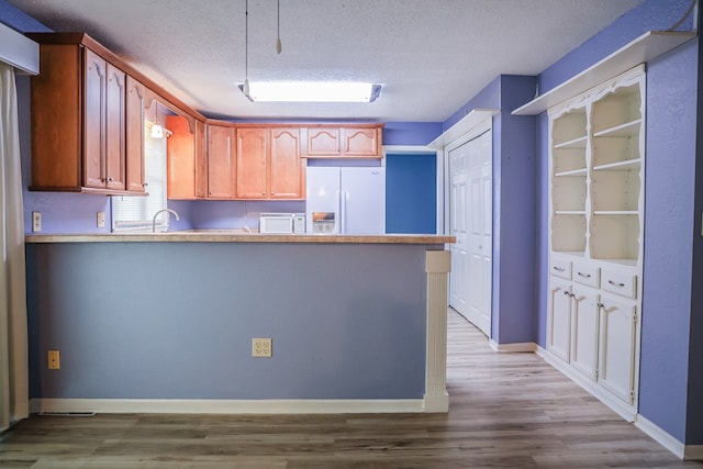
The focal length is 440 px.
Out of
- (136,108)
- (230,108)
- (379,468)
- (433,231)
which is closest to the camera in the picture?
(379,468)

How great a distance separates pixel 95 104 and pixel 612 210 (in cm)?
348

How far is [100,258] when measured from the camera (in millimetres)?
2580

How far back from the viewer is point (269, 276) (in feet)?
8.48

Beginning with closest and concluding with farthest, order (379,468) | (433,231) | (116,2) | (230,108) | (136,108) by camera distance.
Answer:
1. (379,468)
2. (116,2)
3. (136,108)
4. (230,108)
5. (433,231)

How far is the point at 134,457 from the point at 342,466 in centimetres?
103

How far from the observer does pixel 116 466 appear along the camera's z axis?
2.07m

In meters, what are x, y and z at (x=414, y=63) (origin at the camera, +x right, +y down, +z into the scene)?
(0.50, -1.37, 3.48)

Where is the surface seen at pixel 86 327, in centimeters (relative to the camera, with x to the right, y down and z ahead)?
(-157, 55, 259)

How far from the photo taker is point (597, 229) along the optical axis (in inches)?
118

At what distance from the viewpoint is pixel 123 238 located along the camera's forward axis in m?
2.53

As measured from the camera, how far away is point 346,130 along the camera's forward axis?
541 cm

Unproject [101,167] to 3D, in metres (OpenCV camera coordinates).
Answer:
(-1.61, -0.43, 2.82)

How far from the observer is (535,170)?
3.81 meters

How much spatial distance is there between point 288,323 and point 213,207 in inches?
139

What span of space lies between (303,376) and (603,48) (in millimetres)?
2852

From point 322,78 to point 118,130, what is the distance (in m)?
1.75

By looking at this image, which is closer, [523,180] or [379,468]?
[379,468]

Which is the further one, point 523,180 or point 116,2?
point 523,180

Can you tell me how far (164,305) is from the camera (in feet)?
8.50

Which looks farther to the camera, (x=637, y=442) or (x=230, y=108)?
(x=230, y=108)

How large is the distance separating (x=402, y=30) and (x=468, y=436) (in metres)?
2.51

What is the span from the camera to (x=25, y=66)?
240 centimetres
